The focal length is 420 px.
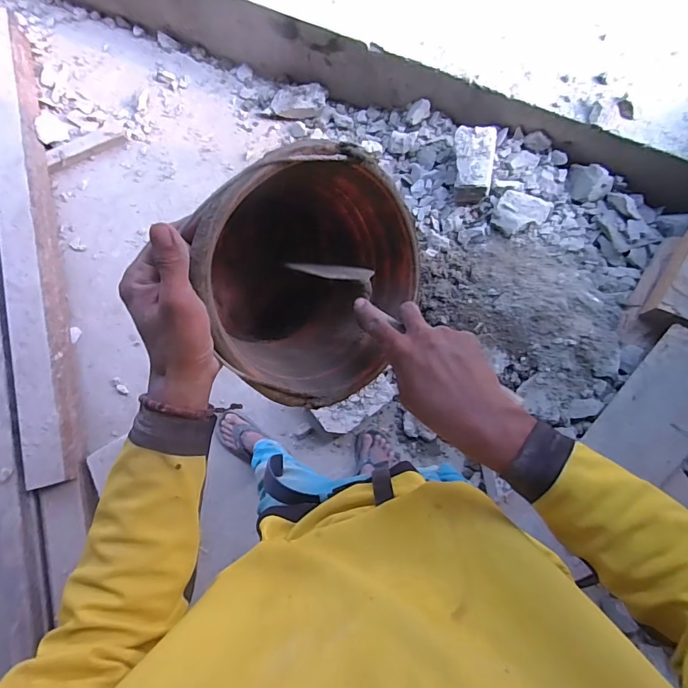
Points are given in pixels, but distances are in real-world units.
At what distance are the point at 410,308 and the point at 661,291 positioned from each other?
1.124m

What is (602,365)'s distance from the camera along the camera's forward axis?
1173 mm

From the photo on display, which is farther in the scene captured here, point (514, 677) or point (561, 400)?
point (561, 400)

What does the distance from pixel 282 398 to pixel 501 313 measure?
3.372 ft

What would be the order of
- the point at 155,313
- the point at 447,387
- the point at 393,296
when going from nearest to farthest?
the point at 155,313 < the point at 447,387 < the point at 393,296

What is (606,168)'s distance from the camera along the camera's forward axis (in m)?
1.307

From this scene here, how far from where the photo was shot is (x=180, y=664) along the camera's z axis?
0.917 ft

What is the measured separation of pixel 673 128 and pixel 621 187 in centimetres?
19.0

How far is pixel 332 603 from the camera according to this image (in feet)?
1.027

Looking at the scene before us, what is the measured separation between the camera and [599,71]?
50.18 inches

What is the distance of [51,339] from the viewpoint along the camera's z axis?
1311mm

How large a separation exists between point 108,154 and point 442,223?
1.253 m

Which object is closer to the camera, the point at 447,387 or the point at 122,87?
the point at 447,387

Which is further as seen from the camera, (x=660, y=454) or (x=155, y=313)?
(x=660, y=454)

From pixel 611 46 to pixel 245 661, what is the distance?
5.730 feet

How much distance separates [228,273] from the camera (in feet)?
1.643

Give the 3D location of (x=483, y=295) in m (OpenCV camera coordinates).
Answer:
(0.429, -0.149, 1.302)

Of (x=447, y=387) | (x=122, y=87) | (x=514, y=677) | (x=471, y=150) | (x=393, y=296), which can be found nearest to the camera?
(x=514, y=677)

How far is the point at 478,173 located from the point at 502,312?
429 mm

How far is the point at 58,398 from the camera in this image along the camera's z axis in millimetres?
1271

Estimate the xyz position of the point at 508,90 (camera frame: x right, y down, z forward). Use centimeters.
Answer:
(49.6, -76.3, 127.9)

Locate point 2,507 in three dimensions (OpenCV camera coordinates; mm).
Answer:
(-971, 464, 1205)

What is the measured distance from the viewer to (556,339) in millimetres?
1163
